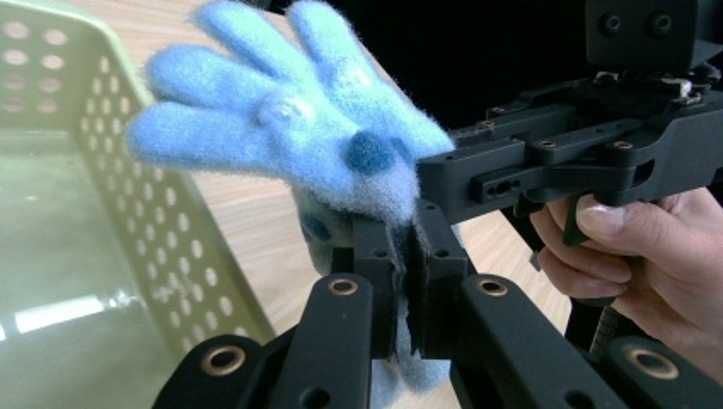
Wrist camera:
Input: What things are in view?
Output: A fuzzy blue glove-like item, a green basket, a black gripper mechanism, a hand, and a wood-look surface
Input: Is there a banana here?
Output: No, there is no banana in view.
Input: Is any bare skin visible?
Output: Yes, some bare skin is visible on the right.
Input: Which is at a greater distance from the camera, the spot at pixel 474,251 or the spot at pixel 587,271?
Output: spot at pixel 474,251
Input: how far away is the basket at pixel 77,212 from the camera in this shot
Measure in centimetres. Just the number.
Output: 21.5
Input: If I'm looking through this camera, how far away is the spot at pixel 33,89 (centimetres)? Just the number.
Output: 20.7
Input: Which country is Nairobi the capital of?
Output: Kenya
